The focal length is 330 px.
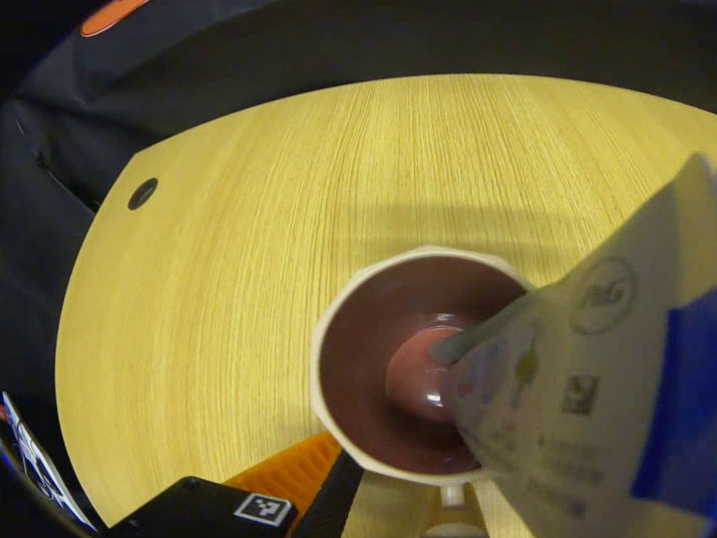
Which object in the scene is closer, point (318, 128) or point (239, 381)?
point (239, 381)

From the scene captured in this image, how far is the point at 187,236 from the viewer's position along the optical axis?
1.038ft

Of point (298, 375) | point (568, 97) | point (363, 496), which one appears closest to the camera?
point (363, 496)

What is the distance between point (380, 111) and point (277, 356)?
30.8 cm

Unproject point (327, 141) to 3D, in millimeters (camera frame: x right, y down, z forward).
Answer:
(-41, -158, 327)

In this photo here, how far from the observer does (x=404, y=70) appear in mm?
315

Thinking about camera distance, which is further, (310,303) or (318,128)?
(318,128)

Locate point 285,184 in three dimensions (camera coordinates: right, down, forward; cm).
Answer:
(-7.7, -9.6, 30.8)

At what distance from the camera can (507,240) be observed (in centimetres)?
21.6

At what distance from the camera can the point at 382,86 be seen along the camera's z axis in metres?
0.354

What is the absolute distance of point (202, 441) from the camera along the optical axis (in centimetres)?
20.2

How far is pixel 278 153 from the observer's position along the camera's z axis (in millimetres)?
341

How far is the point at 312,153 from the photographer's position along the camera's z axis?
12.71 inches

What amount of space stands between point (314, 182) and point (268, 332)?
0.531ft

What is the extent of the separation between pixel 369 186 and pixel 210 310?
18.5 cm

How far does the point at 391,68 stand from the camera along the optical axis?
0.312 meters

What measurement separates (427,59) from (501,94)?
100mm

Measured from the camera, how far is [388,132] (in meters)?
0.311

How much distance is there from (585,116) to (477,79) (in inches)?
5.69

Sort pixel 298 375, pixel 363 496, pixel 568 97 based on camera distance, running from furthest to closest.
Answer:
pixel 568 97 > pixel 298 375 > pixel 363 496

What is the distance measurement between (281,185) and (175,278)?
149 millimetres

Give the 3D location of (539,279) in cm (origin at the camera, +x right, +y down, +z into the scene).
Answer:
(12.3, 0.7, 19.5)
